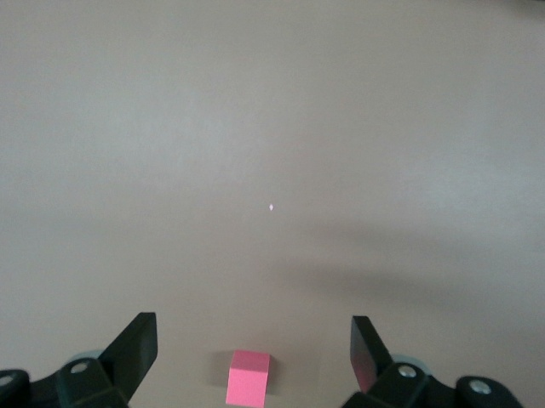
Prompt: Depth estimate for the spot at (x=375, y=28), please.
A. 107.2 cm
B. 454.2 cm
C. 52.1 cm
D. 220.7 cm
Response: C

Prompt: the camera and the spot at (x=20, y=293) more than 100 cm apart?
A. Yes
B. No
Response: B

Prompt: Looking at this photo, would you say the spot at (x=352, y=343) is nearer to the camera than the spot at (x=127, y=195)?
A. No
B. Yes
Response: B

Prompt: Straight-line distance, the spot at (x=339, y=141) to the spot at (x=231, y=227)?
A. 33.7 cm
B. 22.6 cm
C. 15.2 cm
Response: B

Prompt: How far away from the viewer does the spot at (x=28, y=115) sit?
A. 53.6 cm
B. 87.1 cm
Response: A

Prompt: Let me know the depth of the spot at (x=339, y=141).
A. 53.6 cm
B. 94.7 cm
C. 167.5 cm
Response: A

